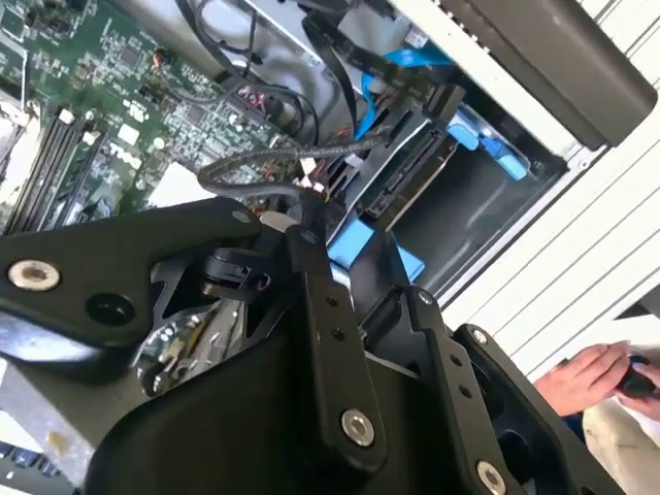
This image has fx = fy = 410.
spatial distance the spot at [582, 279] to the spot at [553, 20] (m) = 0.335
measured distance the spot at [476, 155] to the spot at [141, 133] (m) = 0.256
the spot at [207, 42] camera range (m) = 0.300
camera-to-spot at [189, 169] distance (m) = 0.336
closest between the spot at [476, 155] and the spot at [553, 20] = spot at [553, 20]
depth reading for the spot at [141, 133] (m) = 0.323
